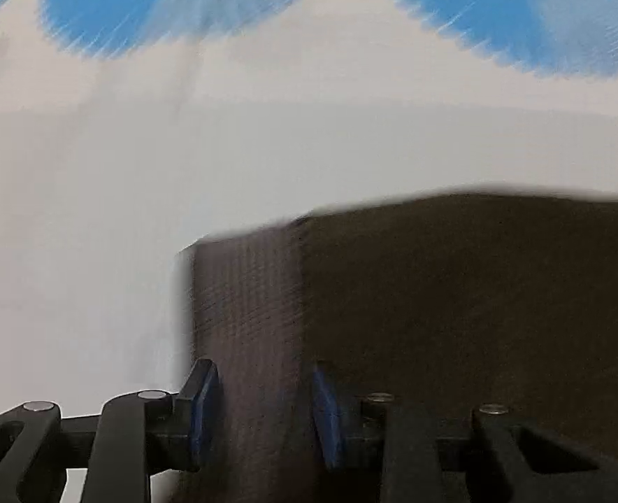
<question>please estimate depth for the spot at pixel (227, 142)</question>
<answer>Around 29.8 centimetres.</answer>
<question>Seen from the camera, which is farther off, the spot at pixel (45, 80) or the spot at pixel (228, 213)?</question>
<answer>Farther: the spot at pixel (45, 80)</answer>
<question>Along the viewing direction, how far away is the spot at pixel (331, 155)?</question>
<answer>Close to 29.3 centimetres.</answer>
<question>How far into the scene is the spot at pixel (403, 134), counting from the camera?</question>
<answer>Approximately 29.8 centimetres.</answer>
